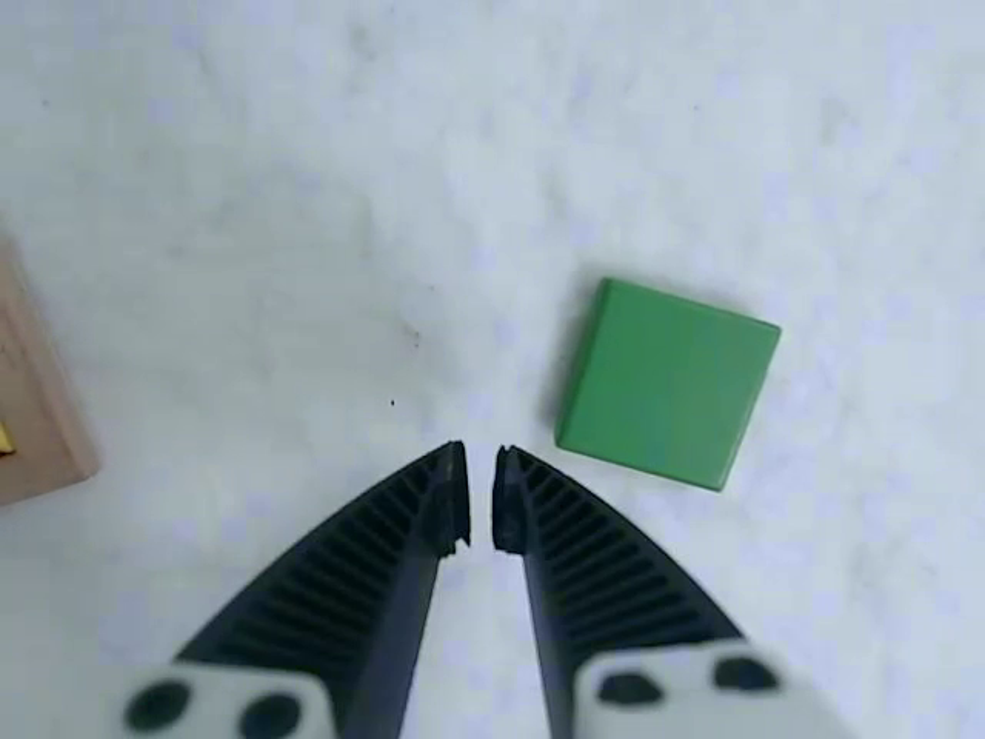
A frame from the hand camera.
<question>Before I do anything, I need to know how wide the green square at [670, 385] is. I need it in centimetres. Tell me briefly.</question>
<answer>Probably around 3.7 centimeters.</answer>
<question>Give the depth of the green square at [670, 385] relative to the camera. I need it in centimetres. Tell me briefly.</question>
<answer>About 13.8 centimeters from the camera.</answer>
